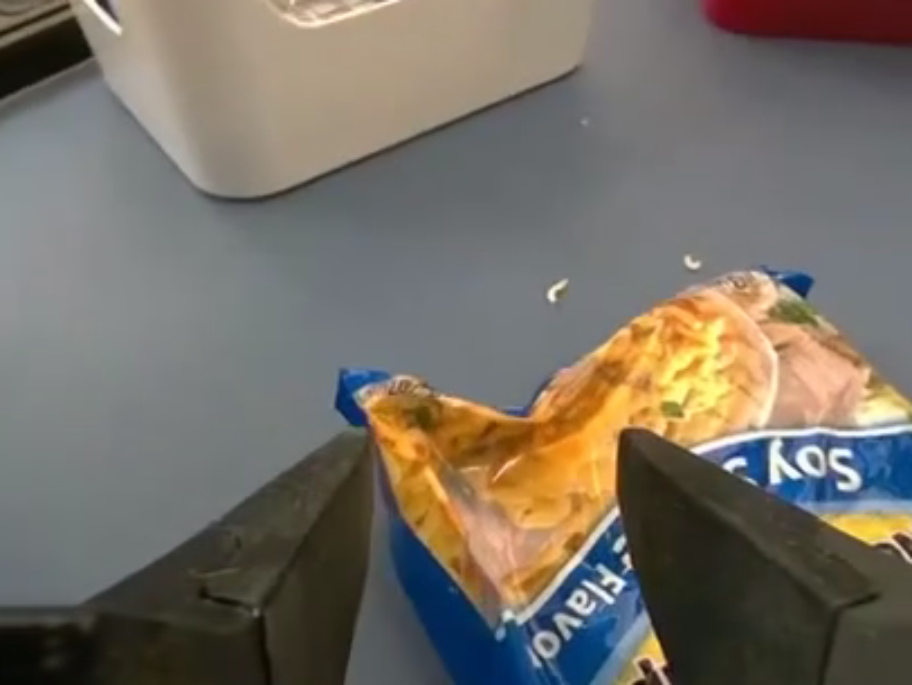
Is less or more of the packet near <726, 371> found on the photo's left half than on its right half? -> less
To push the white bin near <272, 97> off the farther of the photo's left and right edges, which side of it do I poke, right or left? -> left
